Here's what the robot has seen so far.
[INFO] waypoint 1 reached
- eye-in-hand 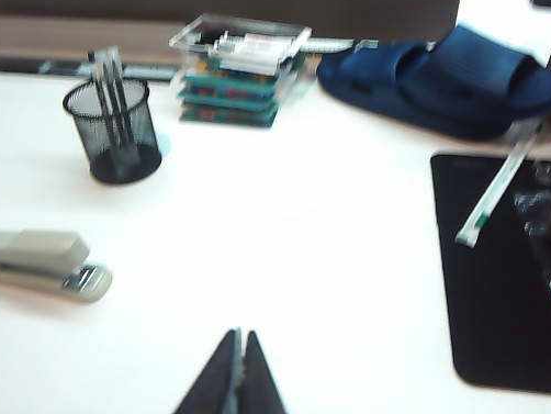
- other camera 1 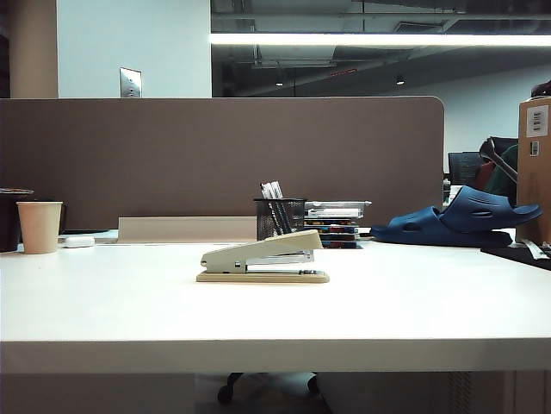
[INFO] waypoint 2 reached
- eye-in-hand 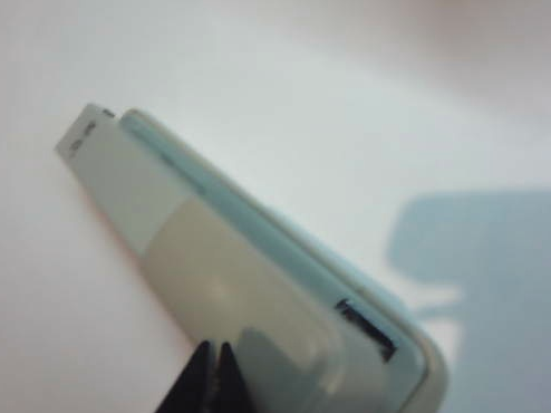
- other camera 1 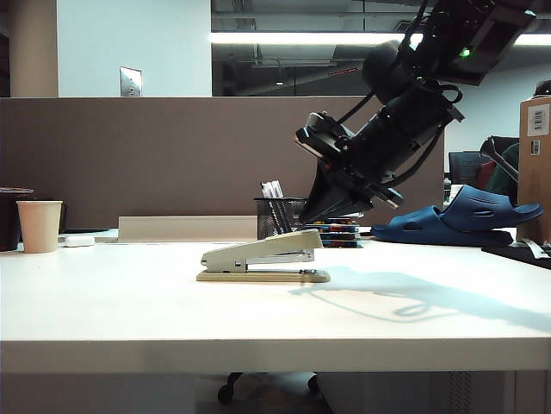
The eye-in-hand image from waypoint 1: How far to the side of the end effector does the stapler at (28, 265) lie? It's 23.9 centimeters left.
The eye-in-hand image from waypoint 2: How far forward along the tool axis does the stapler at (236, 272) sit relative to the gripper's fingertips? The stapler at (236, 272): 2.6 centimeters.
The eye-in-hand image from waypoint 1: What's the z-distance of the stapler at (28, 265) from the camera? The camera is 46.6 centimeters from the stapler at (28, 265).
